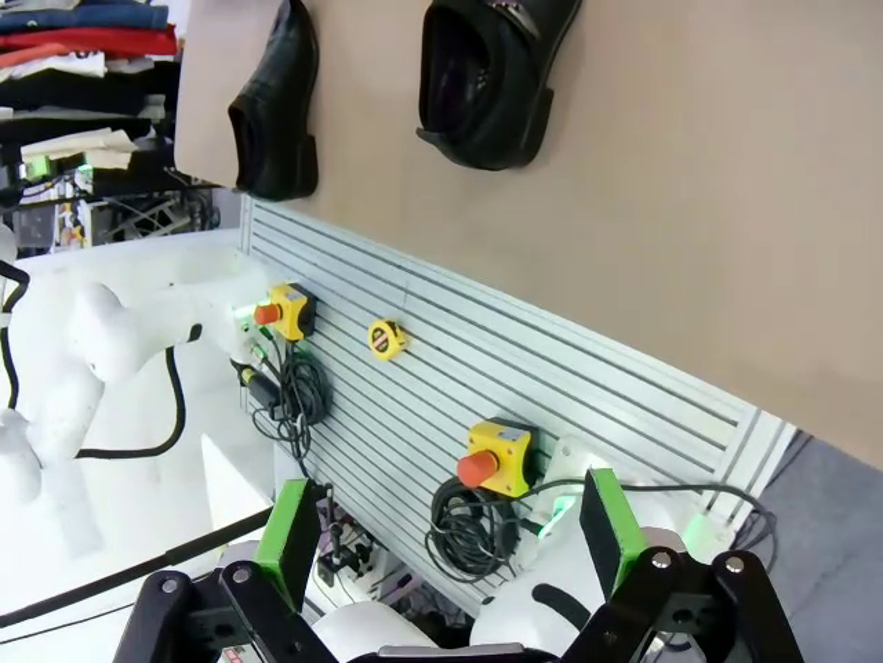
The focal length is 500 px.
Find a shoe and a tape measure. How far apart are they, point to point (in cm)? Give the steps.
Shoe: pixel (268, 113), depth: about 50.5 cm
Tape measure: pixel (388, 339), depth: about 74.9 cm
Gap in the image plane: about 27.9 cm
Depth gap = 74.9 - 50.5 = 24.4 cm
Straight-line distance = sqrt(gap in the image plane^2 + depth gap^2) = sqrt(27.9^2 + 24.4^2) = 37.1 cm
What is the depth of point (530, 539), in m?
0.64
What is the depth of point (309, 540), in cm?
12.8
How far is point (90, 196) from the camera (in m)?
2.11
